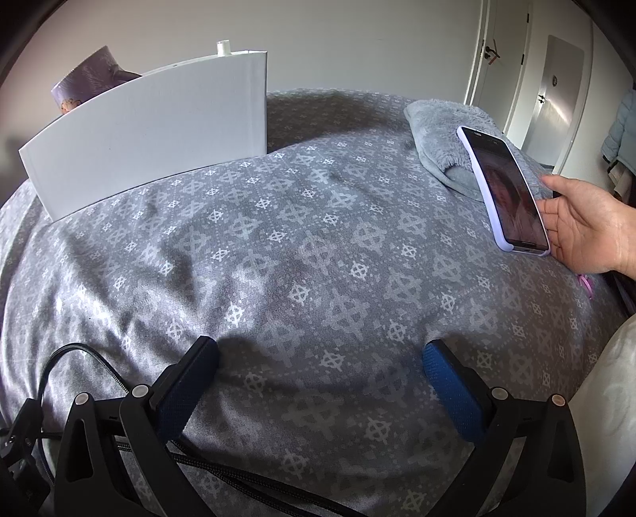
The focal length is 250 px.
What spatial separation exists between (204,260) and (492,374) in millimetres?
197

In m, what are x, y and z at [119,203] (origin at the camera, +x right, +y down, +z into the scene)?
(-0.195, -0.065, 0.177)

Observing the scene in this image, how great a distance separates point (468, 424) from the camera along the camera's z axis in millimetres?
63

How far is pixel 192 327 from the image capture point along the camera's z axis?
126 millimetres

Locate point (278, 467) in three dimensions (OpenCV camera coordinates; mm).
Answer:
(-19, 94, 88)

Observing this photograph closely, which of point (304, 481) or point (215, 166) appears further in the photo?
point (215, 166)

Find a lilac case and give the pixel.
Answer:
(490, 203)

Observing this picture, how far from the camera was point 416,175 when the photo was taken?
0.211m

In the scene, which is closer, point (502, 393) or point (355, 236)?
point (502, 393)

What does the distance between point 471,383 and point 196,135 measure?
25.7 centimetres

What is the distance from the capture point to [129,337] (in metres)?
0.117

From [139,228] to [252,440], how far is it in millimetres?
177

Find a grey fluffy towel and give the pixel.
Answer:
(449, 139)

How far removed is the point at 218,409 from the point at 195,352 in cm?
3.3

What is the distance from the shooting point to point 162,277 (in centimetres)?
13.7

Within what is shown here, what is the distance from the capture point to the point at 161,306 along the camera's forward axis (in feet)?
0.425

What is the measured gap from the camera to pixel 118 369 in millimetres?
110

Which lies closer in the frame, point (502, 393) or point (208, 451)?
point (502, 393)

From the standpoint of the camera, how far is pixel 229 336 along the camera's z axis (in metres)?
0.124
